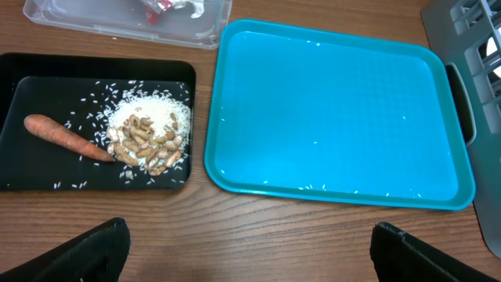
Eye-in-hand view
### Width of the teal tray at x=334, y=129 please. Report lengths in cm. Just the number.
41.0

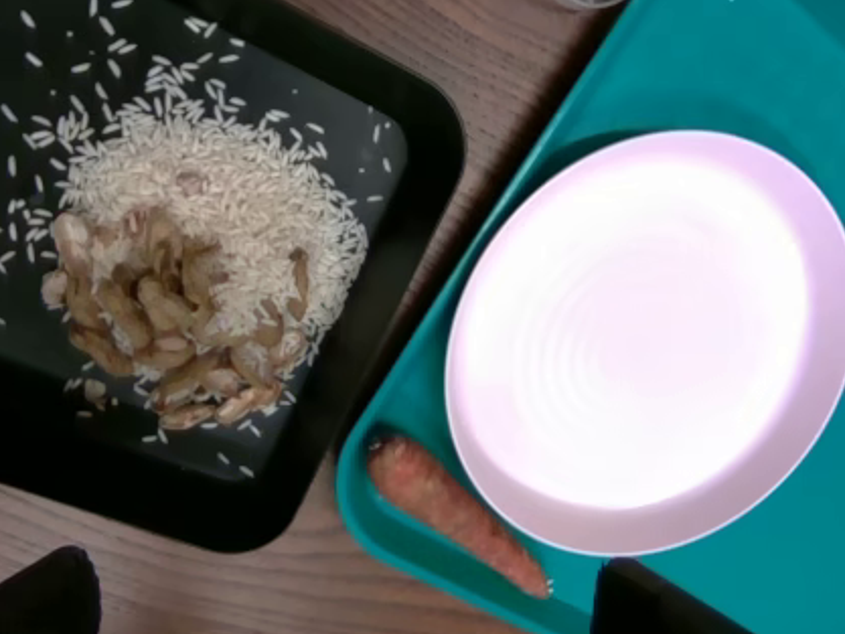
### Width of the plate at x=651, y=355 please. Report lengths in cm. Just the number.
18.9

